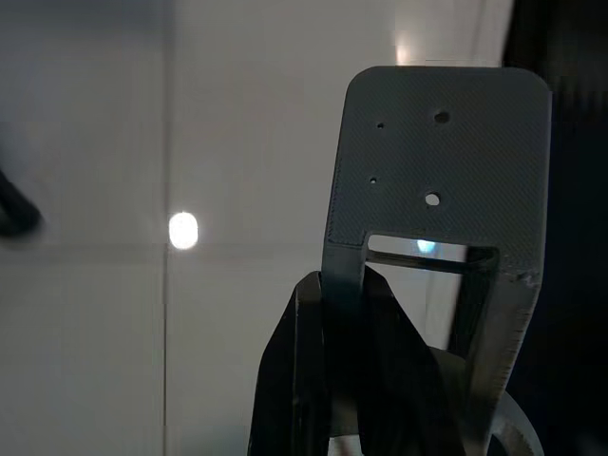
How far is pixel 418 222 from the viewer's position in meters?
0.087

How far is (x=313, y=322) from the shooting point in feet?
0.263

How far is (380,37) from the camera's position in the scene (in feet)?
2.506

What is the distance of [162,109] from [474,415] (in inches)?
27.26

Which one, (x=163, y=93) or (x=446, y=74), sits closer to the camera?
(x=446, y=74)

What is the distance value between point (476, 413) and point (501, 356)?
0.051 ft

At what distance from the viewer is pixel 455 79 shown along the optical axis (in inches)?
3.66

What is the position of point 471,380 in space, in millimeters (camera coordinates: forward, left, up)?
(85, -37, -35)

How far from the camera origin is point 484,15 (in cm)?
83.7

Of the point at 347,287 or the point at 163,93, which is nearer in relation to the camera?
the point at 347,287

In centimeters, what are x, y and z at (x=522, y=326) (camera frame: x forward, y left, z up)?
(8.1, -4.6, -2.2)

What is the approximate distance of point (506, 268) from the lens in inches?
3.16

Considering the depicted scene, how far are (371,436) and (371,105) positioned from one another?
0.074 metres

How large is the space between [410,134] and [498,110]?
0.020 metres

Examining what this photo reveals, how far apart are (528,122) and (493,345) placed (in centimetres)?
5.1

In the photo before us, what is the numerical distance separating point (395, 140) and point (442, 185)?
0.052ft

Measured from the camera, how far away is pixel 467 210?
85 millimetres

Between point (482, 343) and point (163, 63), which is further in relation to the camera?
point (163, 63)

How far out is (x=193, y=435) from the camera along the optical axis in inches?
30.59

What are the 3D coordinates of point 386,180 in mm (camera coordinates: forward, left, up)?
(91, -19, 10)

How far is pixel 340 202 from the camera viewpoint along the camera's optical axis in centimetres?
9.1
